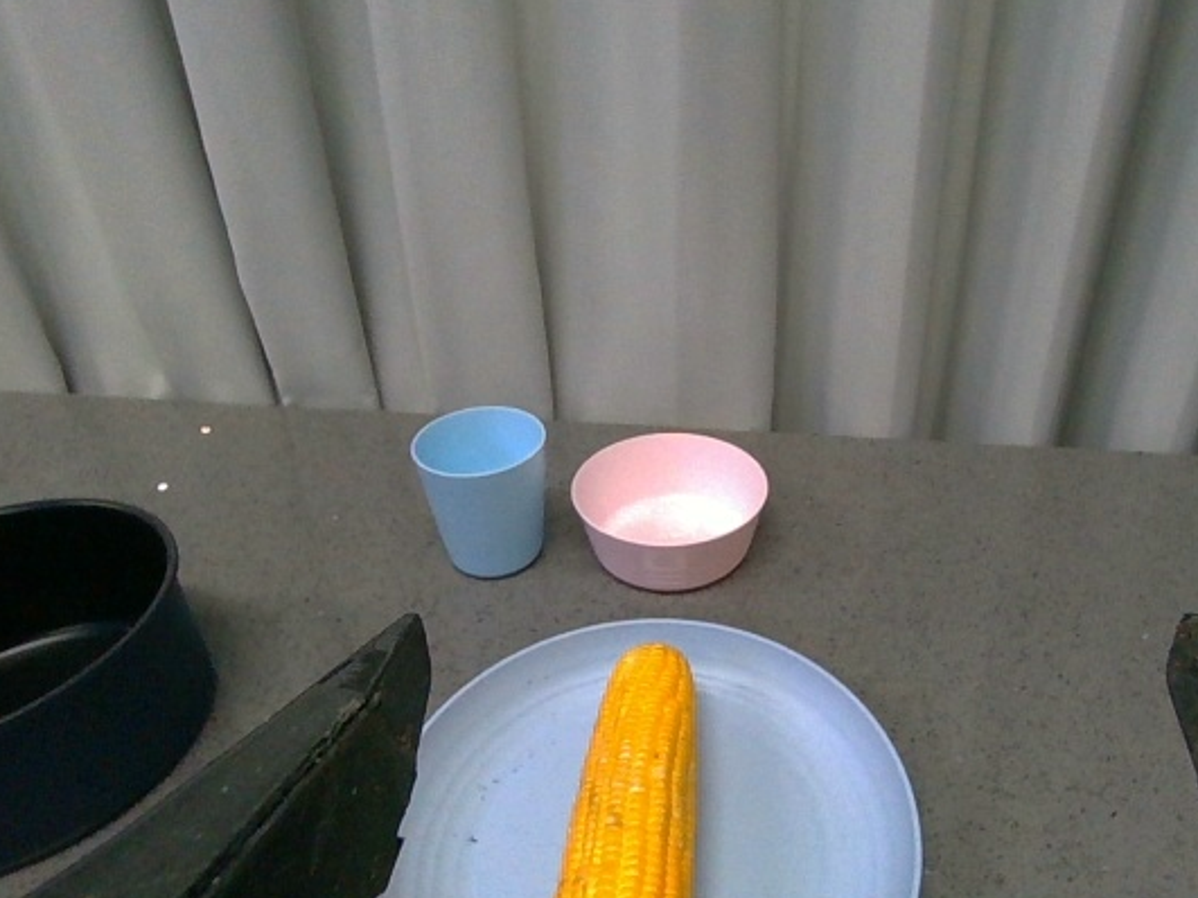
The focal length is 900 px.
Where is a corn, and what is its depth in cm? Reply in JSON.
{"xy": [623, 892], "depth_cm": 31.8}
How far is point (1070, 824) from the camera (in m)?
0.400
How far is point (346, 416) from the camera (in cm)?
72.8
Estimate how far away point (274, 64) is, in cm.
58.3
